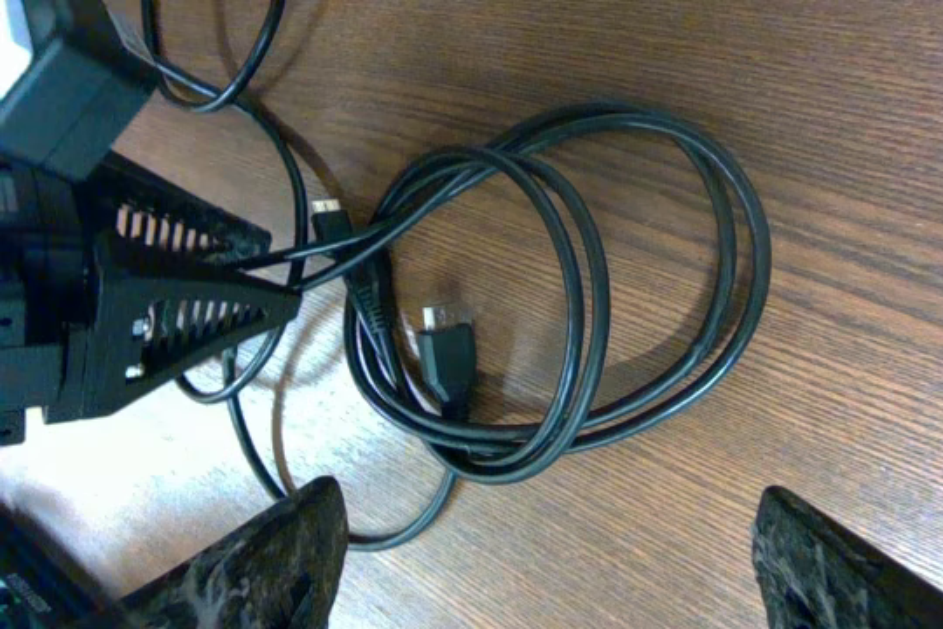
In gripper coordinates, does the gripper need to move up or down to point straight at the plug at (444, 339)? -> It's down in the gripper's frame.
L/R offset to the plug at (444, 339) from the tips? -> That's 4 centimetres to the left.
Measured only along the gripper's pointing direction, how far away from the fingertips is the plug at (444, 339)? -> About 13 centimetres.
